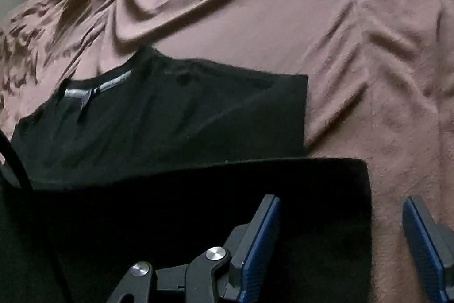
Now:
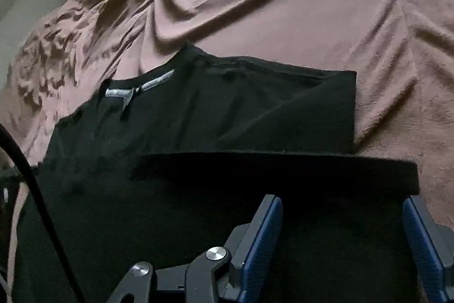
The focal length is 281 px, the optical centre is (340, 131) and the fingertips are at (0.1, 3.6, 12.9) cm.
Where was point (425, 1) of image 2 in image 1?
[381, 7]
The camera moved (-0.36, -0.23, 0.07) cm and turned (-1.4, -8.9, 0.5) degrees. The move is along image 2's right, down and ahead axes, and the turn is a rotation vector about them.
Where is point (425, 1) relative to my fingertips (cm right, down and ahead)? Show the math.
Same point in image 1: (381, 7)
Lens distortion: too large to triangulate
Depth: about 23.0 cm
Right of the camera: about 7.7 cm
Down from the camera: about -11.9 cm
From the fingertips = (right, down, depth) - fingertips = (7.7, -11.9, 23.0) - (0.1, 3.6, 12.9) = (7.6, -15.5, 10.1) cm
Is that point where the fingertips would close? no
